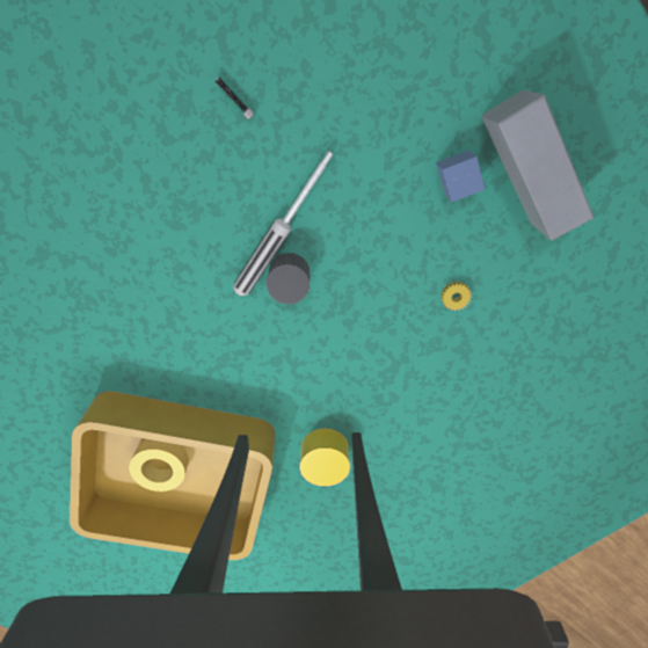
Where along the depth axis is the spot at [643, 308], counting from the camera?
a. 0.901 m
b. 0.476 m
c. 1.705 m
b.
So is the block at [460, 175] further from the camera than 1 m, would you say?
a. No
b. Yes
a.
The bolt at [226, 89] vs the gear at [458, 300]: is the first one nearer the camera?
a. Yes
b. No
a.
